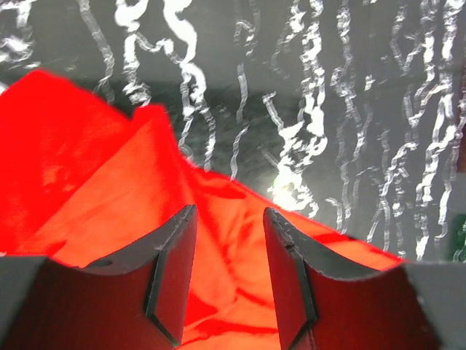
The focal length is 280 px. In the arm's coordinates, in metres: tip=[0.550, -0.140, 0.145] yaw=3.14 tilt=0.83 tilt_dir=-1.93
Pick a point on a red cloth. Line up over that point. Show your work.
Red cloth: at (92, 179)
Going straight down, the gripper lands at: (187, 186)
Gap right in the image: about -0.076 m
Gap up in the image: about 0.008 m
Image right, in the arm's axes = (cos(yaw), sin(yaw)) = (cos(3.14), sin(3.14)) = (-1.000, 0.002)
Image up, in the arm's axes = (-sin(yaw), cos(yaw)) = (-0.002, -1.000)
Move = gap right * image right + gap up * image up = -0.076 * (-1.000, 0.002) + 0.008 * (-0.002, -1.000) = (0.076, -0.008) m
New position = tip + move = (0.550, -0.140) + (0.076, -0.008) = (0.626, -0.148) m
Distance to move = sqrt(0.076^2 + (-0.008)^2) = 0.076 m
Lined up already (within 0.02 m)? 0.076 >= 0.02, so no
